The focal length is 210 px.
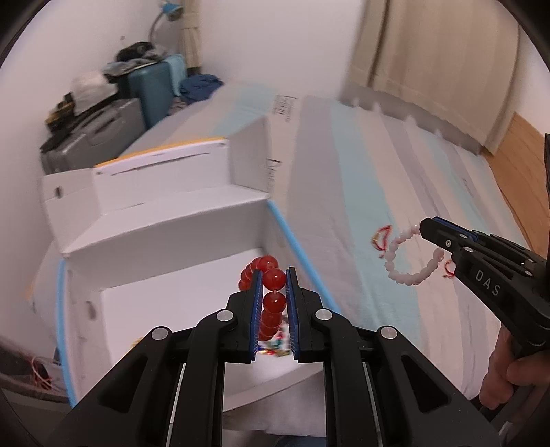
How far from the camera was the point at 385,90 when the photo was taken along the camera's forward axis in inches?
32.90

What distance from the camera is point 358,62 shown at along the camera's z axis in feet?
2.441

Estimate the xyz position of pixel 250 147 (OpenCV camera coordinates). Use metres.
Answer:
(-0.041, -0.137, 0.351)

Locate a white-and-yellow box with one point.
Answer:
(161,168)

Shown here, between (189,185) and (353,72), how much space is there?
3.118ft

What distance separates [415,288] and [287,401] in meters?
0.335

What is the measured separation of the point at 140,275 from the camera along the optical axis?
11.96 inches

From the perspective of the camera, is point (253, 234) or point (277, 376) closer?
point (277, 376)

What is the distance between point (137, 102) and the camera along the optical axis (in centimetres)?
63.6

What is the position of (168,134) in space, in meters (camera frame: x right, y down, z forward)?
(-0.395, -0.342, 0.672)

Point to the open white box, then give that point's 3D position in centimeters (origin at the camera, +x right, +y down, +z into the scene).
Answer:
[165, 303], at (-17.9, 12.7, 29.9)

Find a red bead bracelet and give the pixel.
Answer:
(273, 303)

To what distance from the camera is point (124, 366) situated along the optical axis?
4.4 cm

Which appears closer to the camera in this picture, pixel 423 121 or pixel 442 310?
pixel 442 310

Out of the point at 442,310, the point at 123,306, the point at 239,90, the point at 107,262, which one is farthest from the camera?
the point at 239,90

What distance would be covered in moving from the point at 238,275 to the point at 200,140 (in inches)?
12.84

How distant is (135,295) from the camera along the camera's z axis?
0.966ft

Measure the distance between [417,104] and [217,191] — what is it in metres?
1.191

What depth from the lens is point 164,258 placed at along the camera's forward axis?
0.304m

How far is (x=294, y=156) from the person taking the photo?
2.080 ft
